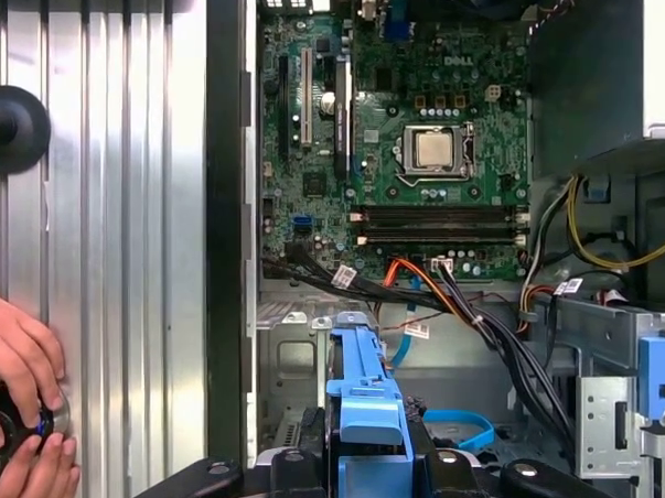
(1) Compute the depth of the point at (169,443) in camera coordinates. [m] Answer in JSON.
Solution: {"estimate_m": 0.419}
(2) From the camera, how far is the point at (97,342) (m)? Answer in JSON.
Solution: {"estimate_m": 0.420}
(3) which one is more distant the point at (136,154) or the point at (630,91)
Answer in JSON.
Solution: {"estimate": "point at (136,154)"}
(4) Who's closer to the camera, the point at (526,24) or the point at (409,496)? Answer in JSON.
Solution: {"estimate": "point at (409,496)"}
(5) Can you tell how far the point at (588,386) is from the camera (m)? Answer in JSON.
Solution: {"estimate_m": 0.253}
(6) What is the direct line distance between the point at (136,154) and the point at (630,91) (m)? Answer in JSON.
Solution: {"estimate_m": 0.405}
